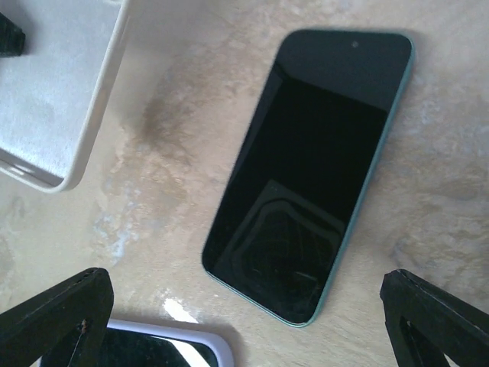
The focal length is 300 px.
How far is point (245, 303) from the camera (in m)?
0.16
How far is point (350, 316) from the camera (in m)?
0.13
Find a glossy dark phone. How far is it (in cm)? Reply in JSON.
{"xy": [313, 160], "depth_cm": 14.9}
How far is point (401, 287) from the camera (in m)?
0.08
